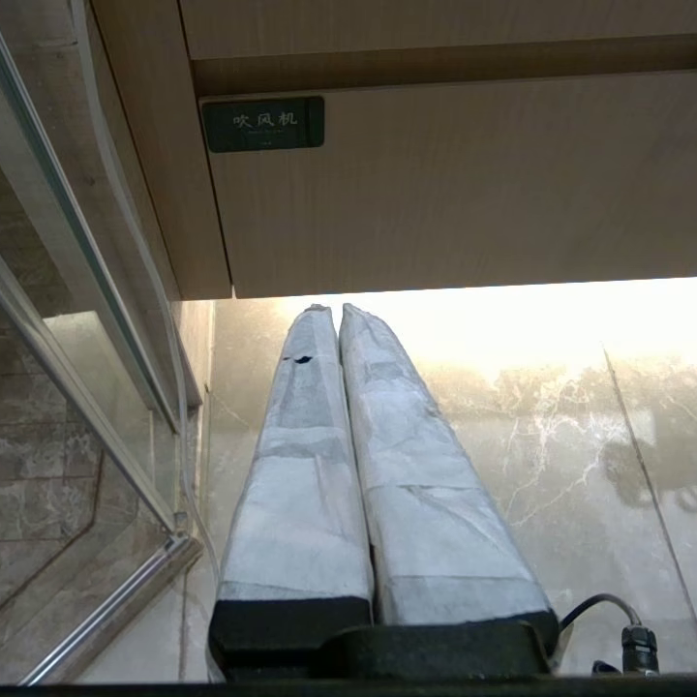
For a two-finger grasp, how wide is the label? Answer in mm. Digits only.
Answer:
39
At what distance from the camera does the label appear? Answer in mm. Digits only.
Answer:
461
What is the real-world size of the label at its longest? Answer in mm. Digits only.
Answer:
90
